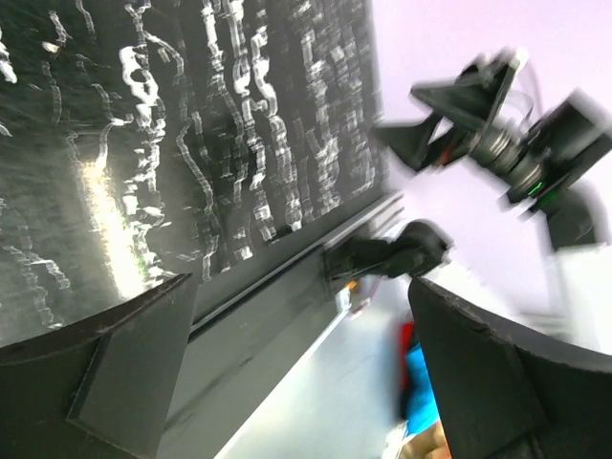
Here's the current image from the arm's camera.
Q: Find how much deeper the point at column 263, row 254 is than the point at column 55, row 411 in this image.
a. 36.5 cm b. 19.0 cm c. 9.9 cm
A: a
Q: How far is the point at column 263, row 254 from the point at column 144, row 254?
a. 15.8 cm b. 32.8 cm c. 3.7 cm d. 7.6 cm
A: a
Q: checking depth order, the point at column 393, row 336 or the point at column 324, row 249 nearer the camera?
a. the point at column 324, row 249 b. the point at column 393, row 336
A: a
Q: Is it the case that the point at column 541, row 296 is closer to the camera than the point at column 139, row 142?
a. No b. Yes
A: a
